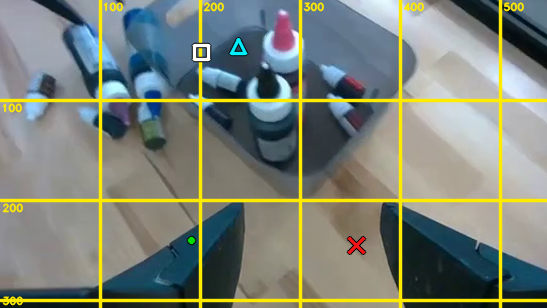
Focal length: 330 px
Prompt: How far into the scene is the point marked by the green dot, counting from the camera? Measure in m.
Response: 0.078 m

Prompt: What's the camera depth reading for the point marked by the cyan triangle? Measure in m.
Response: 0.353 m

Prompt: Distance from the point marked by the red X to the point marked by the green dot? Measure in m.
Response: 0.214 m

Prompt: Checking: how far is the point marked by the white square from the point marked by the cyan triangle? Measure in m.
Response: 0.039 m

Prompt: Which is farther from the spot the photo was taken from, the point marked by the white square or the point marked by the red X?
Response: The point marked by the white square

